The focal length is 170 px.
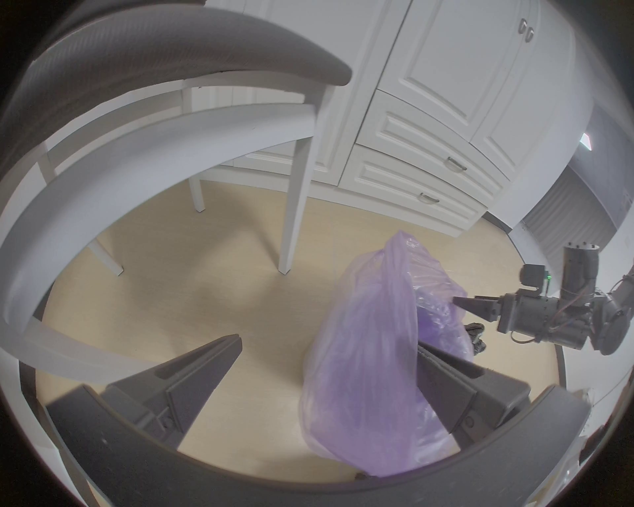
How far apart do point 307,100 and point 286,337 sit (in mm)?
425

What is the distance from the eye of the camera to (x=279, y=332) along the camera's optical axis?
36.5 centimetres

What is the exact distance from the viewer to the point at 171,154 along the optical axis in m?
0.07

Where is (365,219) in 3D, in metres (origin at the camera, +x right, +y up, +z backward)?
(0.202, 0.142, -0.692)

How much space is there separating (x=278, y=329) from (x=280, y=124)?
0.38 m

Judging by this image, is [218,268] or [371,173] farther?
[371,173]

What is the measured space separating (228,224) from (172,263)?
0.21m

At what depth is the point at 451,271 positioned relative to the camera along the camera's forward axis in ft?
2.13

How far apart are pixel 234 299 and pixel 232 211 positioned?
12.46 inches

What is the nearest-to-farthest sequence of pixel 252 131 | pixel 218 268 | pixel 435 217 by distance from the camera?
pixel 252 131, pixel 218 268, pixel 435 217

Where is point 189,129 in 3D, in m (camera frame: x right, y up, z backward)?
(-0.073, 0.072, -0.070)

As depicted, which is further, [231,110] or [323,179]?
[323,179]

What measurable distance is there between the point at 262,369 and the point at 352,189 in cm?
64.8

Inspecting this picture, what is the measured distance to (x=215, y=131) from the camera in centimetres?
8.6

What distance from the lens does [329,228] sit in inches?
23.94

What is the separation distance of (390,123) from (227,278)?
2.136 ft

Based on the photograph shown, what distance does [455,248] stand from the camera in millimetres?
772

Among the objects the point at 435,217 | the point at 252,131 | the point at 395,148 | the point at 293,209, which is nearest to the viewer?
the point at 252,131

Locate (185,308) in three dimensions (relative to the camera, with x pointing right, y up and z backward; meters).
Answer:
(-0.311, -0.129, -0.333)

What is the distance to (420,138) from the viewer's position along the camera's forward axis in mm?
443

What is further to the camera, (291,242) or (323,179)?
(323,179)

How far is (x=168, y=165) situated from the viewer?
0.234 feet

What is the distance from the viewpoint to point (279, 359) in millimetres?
330
